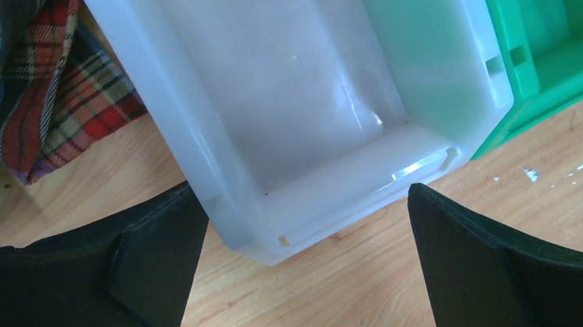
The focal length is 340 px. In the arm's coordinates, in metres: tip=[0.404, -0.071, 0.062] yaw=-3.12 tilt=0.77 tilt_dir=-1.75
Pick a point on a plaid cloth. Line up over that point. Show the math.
Plaid cloth: pixel (35, 111)
Where the gripper would land: (296, 166)
Offset right in the picture ≈ -0.118 m
Offset up in the picture ≈ 0.032 m
Picture right, in the arm's axes = (cos(yaw), sin(yaw)) = (cos(-3.12), sin(-3.12)) = (-1.000, -0.022)
Picture up, in the arm's axes = (-sin(yaw), cos(yaw)) = (0.022, -1.000)
Move = offset right · picture right + offset up · picture up = -0.118 · (-1.000, -0.022) + 0.032 · (0.022, -1.000) = (0.119, -0.029) m
Target = tip + move = (0.404, -0.071) + (0.119, -0.029) = (0.523, -0.100) m
Length of the move = √(0.119² + (-0.029)²) = 0.122 m
Already lined up (within 0.02 m)? 0.122 ≥ 0.02, so no
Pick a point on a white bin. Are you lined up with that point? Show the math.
White bin: pixel (325, 94)
Where the gripper would land: (296, 166)
Offset right in the picture ≈ 0.016 m
Offset up in the picture ≈ 0.042 m
Picture right, in the arm's axes = (cos(yaw), sin(yaw)) = (cos(-3.12), sin(-3.12)) = (-1.000, -0.022)
Picture up, in the arm's axes = (-sin(yaw), cos(yaw)) = (0.022, -1.000)
Move = offset right · picture right + offset up · picture up = 0.016 · (-1.000, -0.022) + 0.042 · (0.022, -1.000) = (-0.015, -0.042) m
Target = tip + move = (0.404, -0.071) + (-0.015, -0.042) = (0.389, -0.113) m
Length of the move = √((-0.015)² + (-0.042)²) = 0.045 m
Lined up (within 0.02 m)? 0.045 ≥ 0.02, so no
